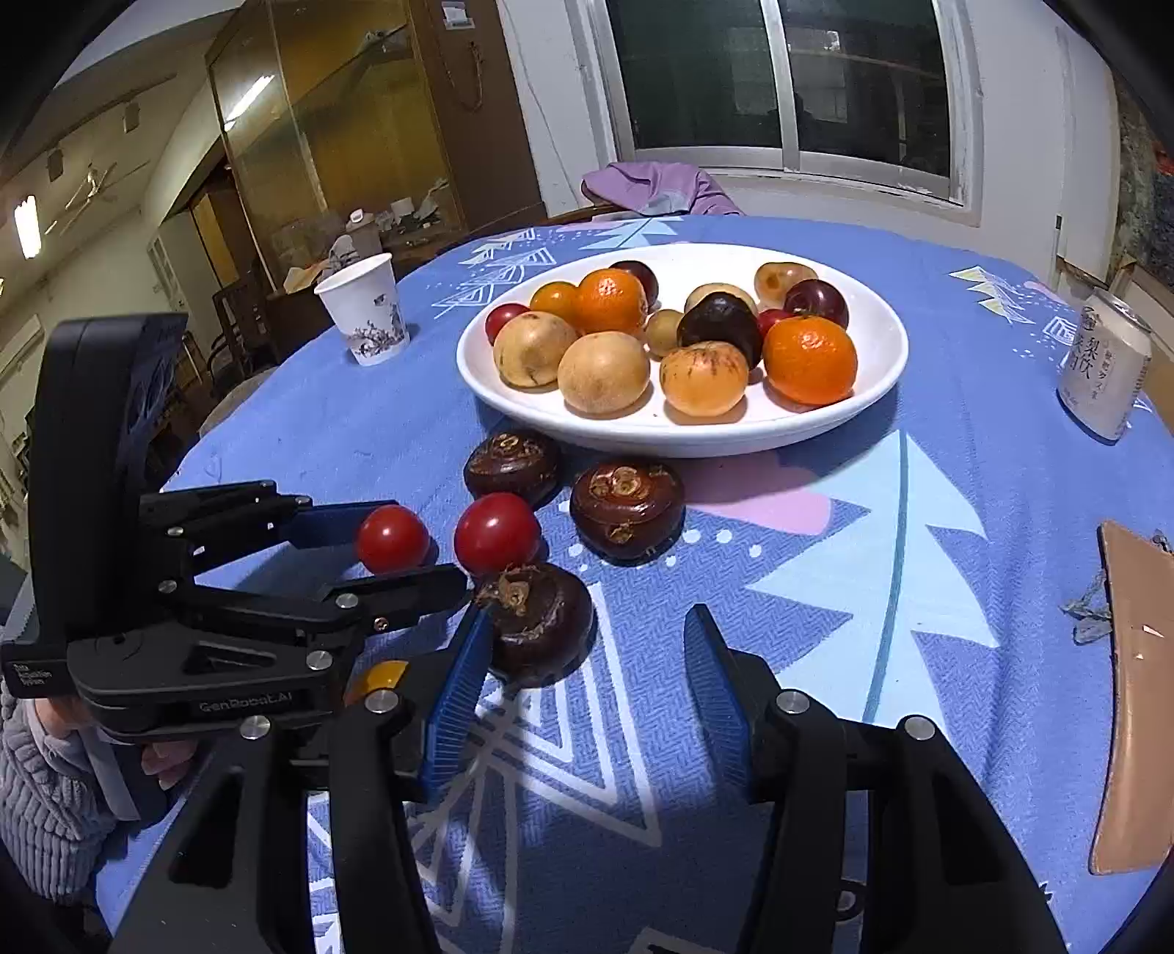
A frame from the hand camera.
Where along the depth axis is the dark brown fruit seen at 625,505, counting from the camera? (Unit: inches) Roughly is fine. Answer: About 6in.
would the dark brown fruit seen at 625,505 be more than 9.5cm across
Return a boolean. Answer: False
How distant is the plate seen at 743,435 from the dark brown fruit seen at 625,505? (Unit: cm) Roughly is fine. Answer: About 5cm.
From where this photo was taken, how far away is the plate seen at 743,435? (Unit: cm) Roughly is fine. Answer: About 15cm.
